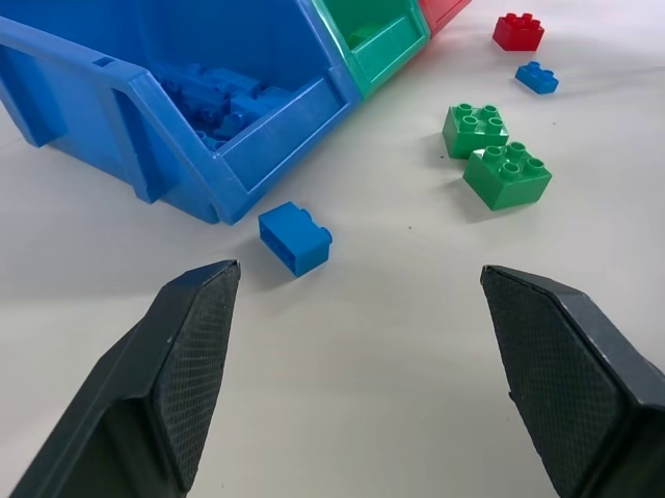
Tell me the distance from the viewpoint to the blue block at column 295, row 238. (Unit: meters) around 0.184 m
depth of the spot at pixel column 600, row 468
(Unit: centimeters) around 6.2 cm
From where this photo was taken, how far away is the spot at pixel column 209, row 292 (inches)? around 3.2 in
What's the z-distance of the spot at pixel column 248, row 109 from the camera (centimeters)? around 22.2 cm
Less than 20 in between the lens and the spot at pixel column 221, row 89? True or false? true
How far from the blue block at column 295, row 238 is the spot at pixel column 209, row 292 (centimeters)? around 10.5 cm
